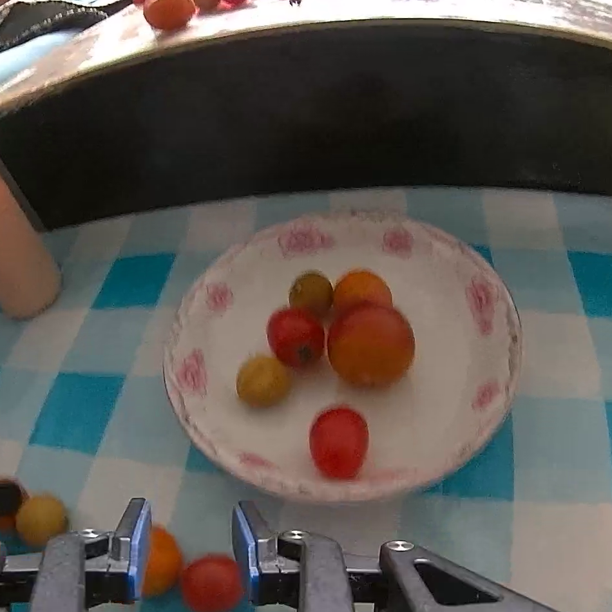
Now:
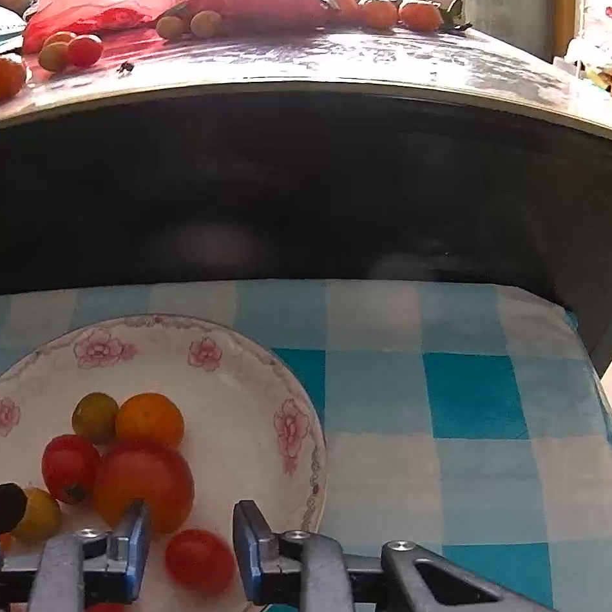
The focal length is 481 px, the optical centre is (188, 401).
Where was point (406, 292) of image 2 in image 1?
[546, 201]
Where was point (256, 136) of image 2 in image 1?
[423, 62]
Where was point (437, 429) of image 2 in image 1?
[587, 310]
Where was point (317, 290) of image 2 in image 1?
[474, 197]
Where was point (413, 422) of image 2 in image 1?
[569, 303]
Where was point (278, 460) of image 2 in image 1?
[474, 325]
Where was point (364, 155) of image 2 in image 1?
[510, 81]
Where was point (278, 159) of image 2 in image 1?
[441, 82]
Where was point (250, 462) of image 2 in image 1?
[449, 328]
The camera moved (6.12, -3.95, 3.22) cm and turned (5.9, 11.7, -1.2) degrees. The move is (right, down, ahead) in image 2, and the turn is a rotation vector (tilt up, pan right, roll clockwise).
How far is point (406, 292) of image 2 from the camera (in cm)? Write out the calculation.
In image 1: (546, 201)
Lens distortion: too large to triangulate
Depth by eye ≈ 26.7 cm
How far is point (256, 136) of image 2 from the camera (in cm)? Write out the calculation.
In image 1: (423, 62)
Lens distortion: too large to triangulate
Depth by eye ≈ 21.3 cm
